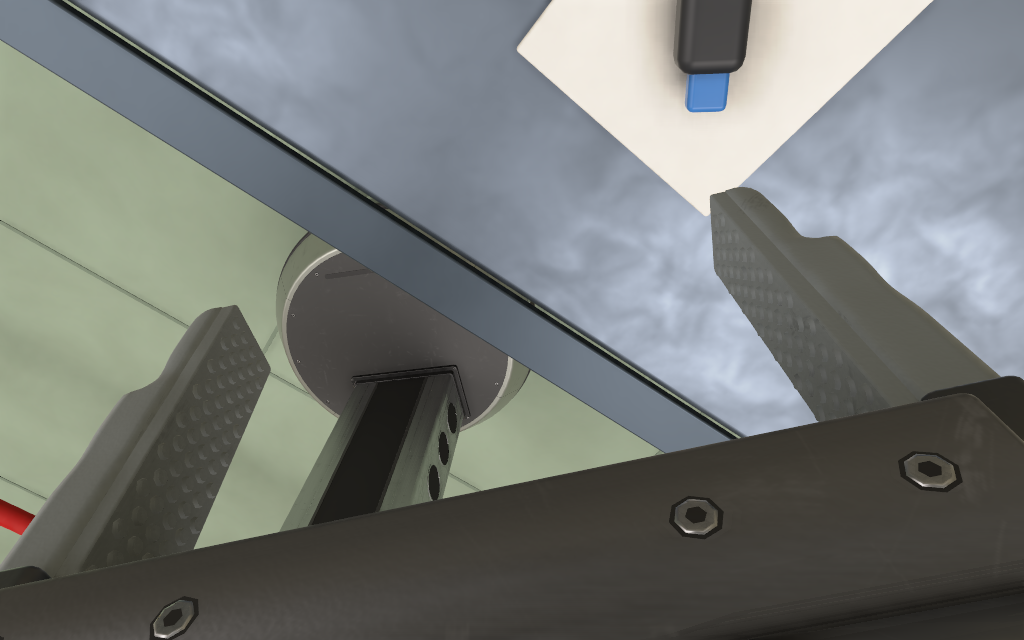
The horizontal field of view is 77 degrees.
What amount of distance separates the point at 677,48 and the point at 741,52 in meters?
0.05

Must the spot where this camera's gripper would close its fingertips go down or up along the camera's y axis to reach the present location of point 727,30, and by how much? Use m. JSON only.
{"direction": "up", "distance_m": 0.198}

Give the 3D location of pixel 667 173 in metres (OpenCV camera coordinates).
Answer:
(0.134, -0.127, 0.558)

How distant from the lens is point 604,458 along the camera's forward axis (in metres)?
1.73

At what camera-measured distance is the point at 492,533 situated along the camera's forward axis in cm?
6.2

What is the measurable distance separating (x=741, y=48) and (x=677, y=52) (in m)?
0.04

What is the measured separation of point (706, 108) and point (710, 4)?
0.07 meters

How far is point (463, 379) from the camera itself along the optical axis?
52.60 inches

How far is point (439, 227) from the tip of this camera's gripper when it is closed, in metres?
0.47

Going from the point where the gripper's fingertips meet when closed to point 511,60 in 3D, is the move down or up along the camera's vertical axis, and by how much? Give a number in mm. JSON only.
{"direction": "up", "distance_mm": 205}

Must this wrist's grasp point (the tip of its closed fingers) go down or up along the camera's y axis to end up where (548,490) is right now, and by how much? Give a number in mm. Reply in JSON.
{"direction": "down", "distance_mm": 25}

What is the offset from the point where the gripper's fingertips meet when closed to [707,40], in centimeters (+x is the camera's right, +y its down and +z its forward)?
(14.9, -19.3, 31.1)

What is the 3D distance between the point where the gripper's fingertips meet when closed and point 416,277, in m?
0.48

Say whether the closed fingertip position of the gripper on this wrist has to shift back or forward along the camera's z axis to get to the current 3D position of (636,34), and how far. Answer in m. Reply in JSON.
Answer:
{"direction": "forward", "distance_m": 0.354}

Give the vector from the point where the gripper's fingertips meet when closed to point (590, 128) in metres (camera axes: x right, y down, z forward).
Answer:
(0.075, -0.156, 0.399)

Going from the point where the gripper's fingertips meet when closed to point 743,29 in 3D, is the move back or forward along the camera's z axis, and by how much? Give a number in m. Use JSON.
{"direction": "forward", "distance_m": 0.307}

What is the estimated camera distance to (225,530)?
6.614 feet

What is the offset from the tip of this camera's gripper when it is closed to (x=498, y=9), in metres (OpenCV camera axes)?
(-0.003, -0.239, 0.360)

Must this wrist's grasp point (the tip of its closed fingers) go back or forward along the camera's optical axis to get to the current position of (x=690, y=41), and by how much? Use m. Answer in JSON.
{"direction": "forward", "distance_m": 0.313}

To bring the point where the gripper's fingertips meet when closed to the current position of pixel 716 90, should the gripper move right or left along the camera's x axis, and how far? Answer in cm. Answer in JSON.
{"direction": "right", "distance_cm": 16.2}
